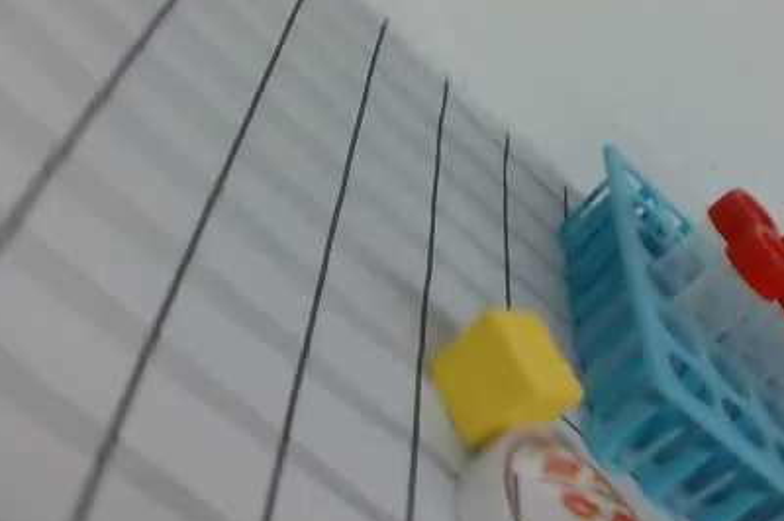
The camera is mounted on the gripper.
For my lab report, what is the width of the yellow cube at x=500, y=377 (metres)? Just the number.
0.047

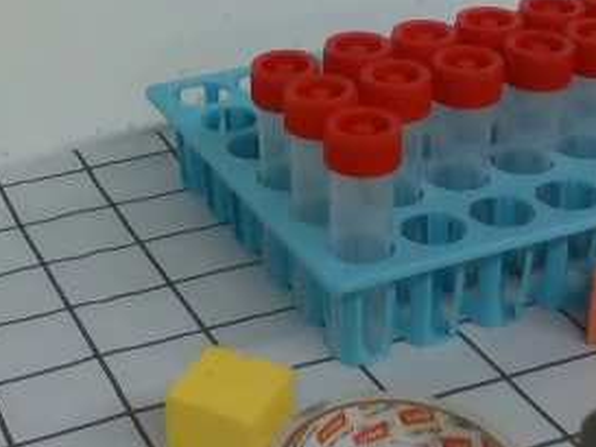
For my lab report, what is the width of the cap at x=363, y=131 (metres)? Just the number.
0.028

